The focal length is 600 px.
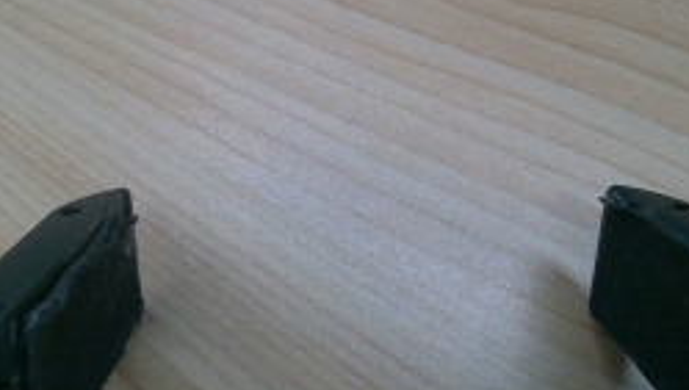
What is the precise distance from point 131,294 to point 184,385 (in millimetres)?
18

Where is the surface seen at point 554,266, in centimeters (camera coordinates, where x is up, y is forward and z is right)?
(-1.3, 11.2, 3.8)

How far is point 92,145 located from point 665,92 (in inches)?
4.75

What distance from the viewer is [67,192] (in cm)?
11.5

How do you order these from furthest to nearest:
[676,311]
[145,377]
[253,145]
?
[253,145] → [145,377] → [676,311]

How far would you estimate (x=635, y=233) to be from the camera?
0.082 m

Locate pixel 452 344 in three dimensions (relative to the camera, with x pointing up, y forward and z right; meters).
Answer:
(-0.026, 0.105, 0.018)

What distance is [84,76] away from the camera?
0.127 meters

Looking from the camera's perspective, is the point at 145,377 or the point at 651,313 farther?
the point at 145,377

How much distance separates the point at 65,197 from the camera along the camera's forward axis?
0.114 meters

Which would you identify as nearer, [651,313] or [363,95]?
[651,313]

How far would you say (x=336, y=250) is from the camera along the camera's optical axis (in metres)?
0.112

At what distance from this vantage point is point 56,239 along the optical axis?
0.072 metres

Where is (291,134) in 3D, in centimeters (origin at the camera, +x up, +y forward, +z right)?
(1.2, 12.2, -1.1)

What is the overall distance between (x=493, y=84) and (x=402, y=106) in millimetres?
21

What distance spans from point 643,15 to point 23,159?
0.458 feet

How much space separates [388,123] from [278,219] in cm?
3.1

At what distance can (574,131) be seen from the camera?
0.125m

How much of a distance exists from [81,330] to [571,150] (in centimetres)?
9.7

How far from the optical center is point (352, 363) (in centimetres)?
10.3

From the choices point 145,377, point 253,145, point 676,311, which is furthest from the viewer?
point 253,145

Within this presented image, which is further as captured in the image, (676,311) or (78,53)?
(78,53)

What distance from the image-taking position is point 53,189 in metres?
0.115
